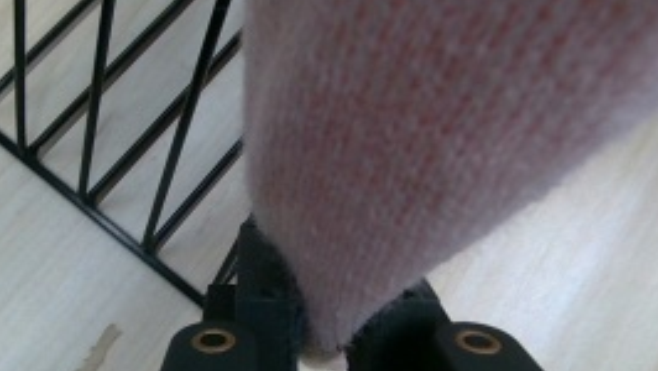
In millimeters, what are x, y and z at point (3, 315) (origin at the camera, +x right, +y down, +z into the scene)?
(-124, 49, 189)

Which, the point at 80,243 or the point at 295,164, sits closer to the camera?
the point at 295,164

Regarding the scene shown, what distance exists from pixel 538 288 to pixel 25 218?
210 millimetres

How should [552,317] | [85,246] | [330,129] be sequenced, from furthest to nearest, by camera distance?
[552,317]
[85,246]
[330,129]

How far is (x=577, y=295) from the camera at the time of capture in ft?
0.76

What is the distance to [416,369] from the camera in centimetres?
8.3

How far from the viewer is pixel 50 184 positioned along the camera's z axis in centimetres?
20.7

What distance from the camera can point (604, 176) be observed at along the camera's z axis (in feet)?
0.81

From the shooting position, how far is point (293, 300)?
8.2cm

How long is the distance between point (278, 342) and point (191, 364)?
0.056 ft

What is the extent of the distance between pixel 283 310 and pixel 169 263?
137mm

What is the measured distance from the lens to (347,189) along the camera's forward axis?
7.1 centimetres

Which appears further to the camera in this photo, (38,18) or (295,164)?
(38,18)

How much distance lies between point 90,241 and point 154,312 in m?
0.04

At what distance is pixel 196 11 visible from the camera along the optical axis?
0.797ft

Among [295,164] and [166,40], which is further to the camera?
[166,40]

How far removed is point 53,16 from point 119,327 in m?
0.14

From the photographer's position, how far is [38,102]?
0.22 meters

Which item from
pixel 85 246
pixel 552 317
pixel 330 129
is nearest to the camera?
pixel 330 129

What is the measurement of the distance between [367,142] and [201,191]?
0.16 m

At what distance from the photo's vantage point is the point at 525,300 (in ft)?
0.74

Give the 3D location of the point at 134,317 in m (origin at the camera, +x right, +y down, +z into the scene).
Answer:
(-0.075, 0.051, 0.197)

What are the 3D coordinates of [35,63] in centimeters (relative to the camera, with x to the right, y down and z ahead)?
(-12.8, -5.4, 22.4)
